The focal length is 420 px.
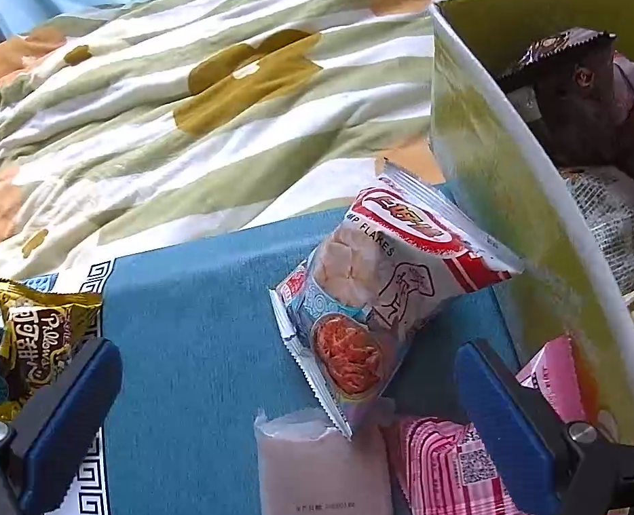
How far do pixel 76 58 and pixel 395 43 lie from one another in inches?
26.53

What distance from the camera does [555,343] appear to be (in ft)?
0.459

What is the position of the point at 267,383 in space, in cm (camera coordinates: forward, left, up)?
(24.0, 2.9, -7.5)

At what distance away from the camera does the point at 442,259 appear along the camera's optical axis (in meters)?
0.173

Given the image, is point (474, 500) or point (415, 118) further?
point (415, 118)

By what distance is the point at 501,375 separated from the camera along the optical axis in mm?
91

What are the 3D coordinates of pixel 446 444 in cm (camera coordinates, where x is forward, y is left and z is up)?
(15.4, -5.4, -7.7)

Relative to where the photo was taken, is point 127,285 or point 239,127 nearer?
point 127,285

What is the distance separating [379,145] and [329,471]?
41.9cm

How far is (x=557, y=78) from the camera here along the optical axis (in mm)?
166

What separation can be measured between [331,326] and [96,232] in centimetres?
49.0

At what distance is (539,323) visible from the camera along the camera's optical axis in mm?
160

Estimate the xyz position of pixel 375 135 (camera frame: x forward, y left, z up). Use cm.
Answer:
(51.9, -7.6, 15.6)

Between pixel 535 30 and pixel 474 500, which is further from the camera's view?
pixel 535 30

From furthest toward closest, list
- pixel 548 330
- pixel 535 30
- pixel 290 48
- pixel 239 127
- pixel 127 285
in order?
pixel 290 48 → pixel 239 127 → pixel 127 285 → pixel 535 30 → pixel 548 330

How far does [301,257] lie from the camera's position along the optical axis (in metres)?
0.276

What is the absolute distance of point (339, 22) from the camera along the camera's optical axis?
656 mm

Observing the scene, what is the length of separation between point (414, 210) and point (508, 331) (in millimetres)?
88

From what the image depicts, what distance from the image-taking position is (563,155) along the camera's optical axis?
0.629ft

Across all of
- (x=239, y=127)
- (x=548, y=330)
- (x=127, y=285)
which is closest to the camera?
(x=548, y=330)

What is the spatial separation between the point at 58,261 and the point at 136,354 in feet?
1.283

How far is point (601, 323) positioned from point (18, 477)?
15.3 cm

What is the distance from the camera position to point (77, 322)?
25.5 cm
